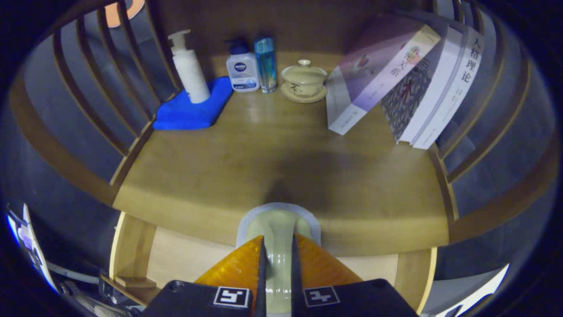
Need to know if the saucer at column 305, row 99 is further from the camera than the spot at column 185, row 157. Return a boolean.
true
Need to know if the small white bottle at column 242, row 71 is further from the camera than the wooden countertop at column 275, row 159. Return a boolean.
true
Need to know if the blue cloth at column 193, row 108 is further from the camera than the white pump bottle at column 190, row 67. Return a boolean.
true
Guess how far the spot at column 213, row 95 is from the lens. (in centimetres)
35.0 centimetres
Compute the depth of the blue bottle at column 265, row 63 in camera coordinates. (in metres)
0.305 metres
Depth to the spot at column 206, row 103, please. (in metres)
0.337 metres
